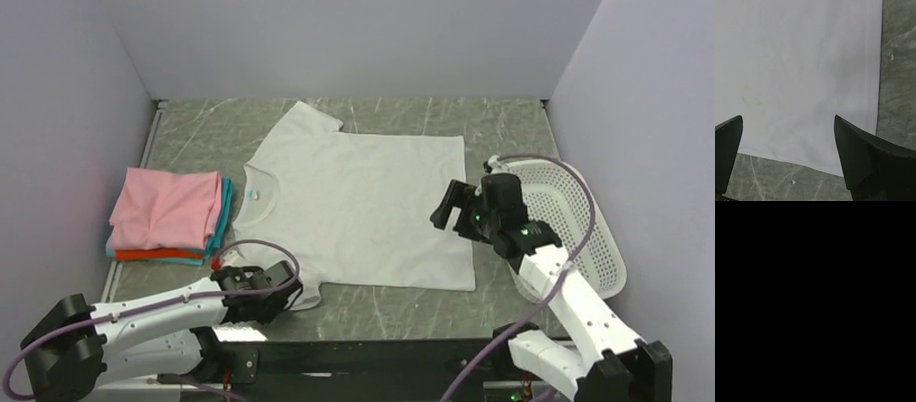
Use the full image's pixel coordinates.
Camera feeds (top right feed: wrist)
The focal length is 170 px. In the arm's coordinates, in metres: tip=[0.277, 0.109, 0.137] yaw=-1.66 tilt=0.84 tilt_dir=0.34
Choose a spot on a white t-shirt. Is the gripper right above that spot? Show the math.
White t-shirt: at (782, 62)
Spot straight below the gripper: (824, 102)
Gap right in the picture ≈ -0.075 m
Gap up in the picture ≈ 0.064 m
Picture right, in the arm's axes = (cos(yaw), sin(yaw)) = (cos(-1.66), sin(-1.66)) = (-0.089, -0.996)
Picture up, in the arm's axes = (-sin(yaw), cos(yaw)) = (0.996, -0.089)
Move = gap right * picture right + gap up * picture up = -0.075 * (-0.089, -0.996) + 0.064 * (0.996, -0.089) = (0.070, 0.069) m
New position = tip + move = (0.277, 0.109) + (0.070, 0.069) = (0.347, 0.178) m
Distance to move = sqrt(0.070^2 + 0.069^2) = 0.098 m
Lined up (within 0.02 m)? 0.098 >= 0.02, so no
